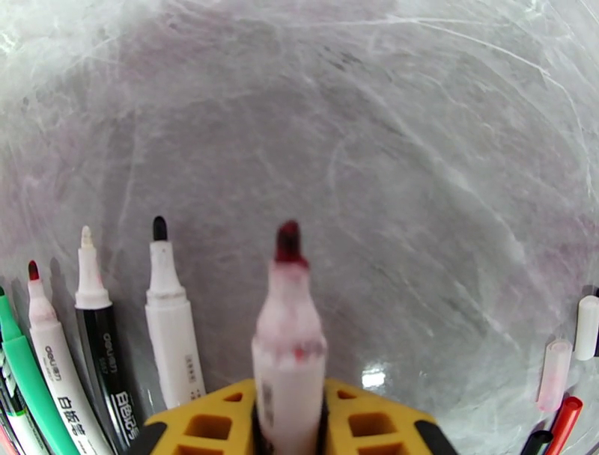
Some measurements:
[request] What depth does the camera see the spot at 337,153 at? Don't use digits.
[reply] Ten centimetres.
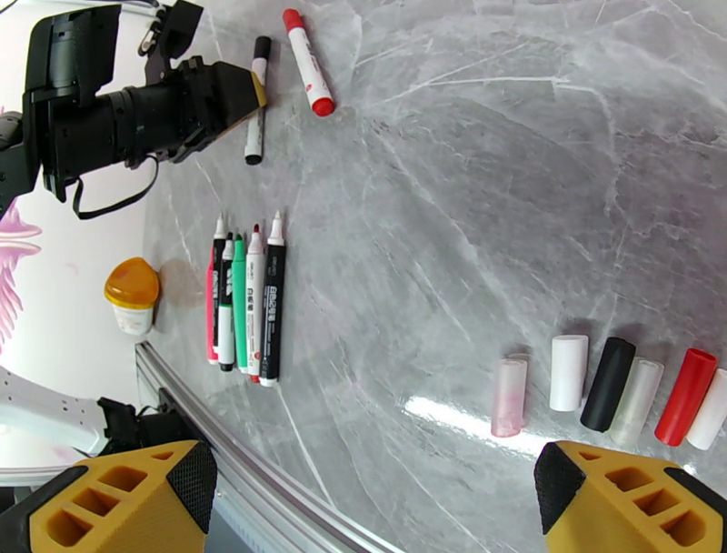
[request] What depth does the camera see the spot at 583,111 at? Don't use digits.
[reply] Fourteen centimetres.
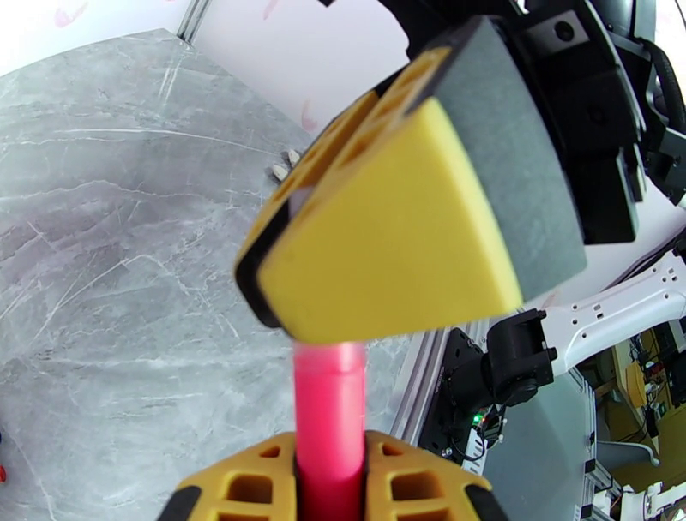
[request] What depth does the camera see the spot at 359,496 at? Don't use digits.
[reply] Seven centimetres.
